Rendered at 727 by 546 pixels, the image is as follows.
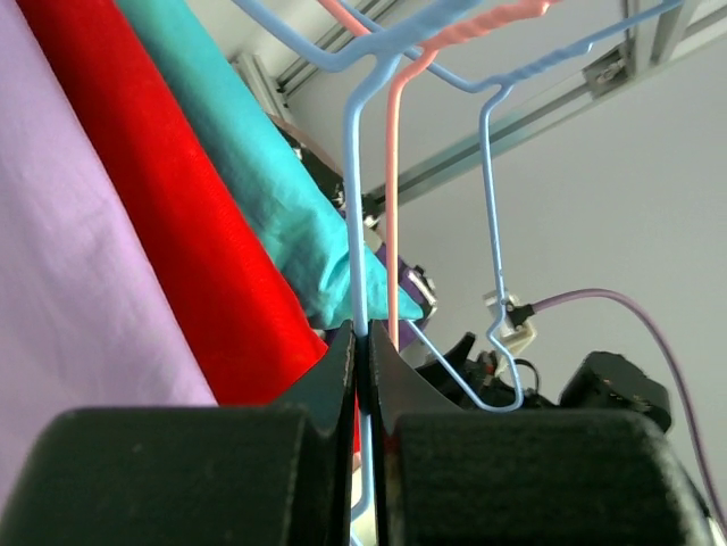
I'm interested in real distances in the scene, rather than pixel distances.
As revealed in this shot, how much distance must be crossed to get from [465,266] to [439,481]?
0.715 metres

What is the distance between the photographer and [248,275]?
21.4cm

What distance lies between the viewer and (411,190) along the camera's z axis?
60.2cm

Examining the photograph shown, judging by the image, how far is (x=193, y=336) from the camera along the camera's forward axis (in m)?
0.231

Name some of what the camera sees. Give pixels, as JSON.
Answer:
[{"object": "blue hanger", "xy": [356, 206]}, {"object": "pink hanger", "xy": [391, 195]}]

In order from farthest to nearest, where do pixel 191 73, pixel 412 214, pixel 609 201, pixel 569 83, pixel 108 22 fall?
pixel 412 214, pixel 609 201, pixel 569 83, pixel 191 73, pixel 108 22

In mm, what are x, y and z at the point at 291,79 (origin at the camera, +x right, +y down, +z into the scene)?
(-138, -359, 804)

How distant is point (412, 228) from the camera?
2.493 ft

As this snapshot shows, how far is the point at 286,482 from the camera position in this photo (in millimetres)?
33

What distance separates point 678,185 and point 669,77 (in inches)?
4.97

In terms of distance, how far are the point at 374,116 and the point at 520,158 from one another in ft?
0.848

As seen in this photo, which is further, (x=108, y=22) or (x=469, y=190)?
(x=469, y=190)

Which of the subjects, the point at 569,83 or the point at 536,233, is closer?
the point at 569,83

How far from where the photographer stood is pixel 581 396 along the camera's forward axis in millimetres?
347

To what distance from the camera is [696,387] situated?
1.940ft

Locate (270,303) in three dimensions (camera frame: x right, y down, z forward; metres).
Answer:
(-0.048, 0.013, 0.221)

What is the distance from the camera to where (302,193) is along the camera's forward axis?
25.5 centimetres

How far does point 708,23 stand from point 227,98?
17.24 inches
